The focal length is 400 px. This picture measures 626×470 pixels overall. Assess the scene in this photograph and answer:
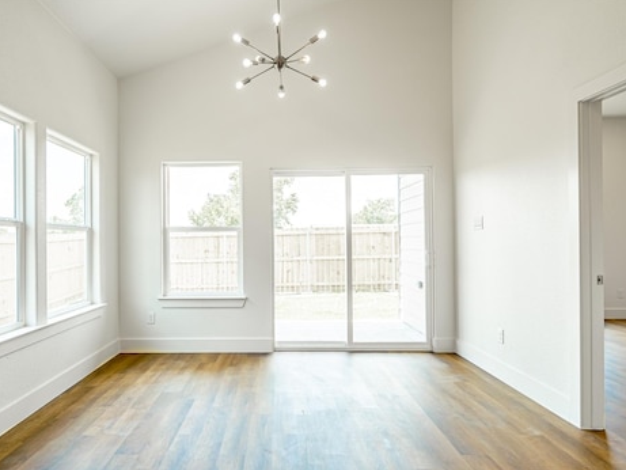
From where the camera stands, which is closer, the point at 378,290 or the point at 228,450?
the point at 228,450

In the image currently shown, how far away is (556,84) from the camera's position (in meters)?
3.02

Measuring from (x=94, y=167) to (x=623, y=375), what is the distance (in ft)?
17.4

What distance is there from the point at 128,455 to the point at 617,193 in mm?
7225

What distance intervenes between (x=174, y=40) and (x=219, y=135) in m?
1.03

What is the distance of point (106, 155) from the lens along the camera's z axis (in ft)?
13.0

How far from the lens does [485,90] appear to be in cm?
392

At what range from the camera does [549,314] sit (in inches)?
121

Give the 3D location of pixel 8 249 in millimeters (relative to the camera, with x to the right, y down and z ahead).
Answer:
(-2180, 102, 2599)

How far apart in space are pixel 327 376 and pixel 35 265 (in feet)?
8.48

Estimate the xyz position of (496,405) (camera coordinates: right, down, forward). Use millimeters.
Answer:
(1341, 1267, 3102)

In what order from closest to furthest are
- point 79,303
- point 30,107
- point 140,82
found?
1. point 30,107
2. point 79,303
3. point 140,82

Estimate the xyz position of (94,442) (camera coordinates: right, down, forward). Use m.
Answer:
(-1.34, 1.27, 2.27)

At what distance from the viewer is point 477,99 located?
160 inches

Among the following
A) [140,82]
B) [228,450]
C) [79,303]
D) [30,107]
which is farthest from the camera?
[140,82]

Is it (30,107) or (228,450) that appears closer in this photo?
(228,450)

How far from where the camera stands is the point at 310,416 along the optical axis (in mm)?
2760

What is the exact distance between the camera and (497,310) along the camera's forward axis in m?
3.74

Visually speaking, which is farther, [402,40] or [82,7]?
[402,40]

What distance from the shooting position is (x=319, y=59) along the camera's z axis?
4432 mm

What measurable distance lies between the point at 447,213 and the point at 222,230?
8.20ft

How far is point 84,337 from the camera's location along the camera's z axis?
3453 mm

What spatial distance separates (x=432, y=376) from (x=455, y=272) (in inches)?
50.8
